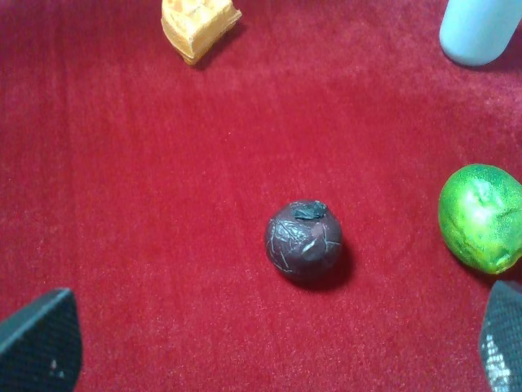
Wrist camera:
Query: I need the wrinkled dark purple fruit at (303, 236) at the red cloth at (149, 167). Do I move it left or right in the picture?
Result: left
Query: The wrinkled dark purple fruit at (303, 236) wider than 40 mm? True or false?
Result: True
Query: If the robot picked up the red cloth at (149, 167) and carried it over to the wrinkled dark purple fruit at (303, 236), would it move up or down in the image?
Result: down
